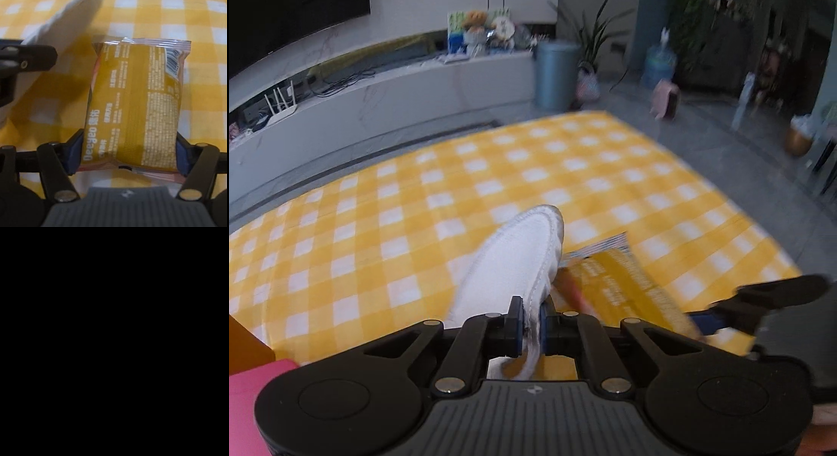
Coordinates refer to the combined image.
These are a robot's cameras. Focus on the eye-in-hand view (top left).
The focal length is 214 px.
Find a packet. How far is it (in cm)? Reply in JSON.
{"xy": [136, 102], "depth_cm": 12.6}
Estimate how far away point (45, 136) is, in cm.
18.1
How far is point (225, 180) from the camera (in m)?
0.14
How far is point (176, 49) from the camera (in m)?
0.15
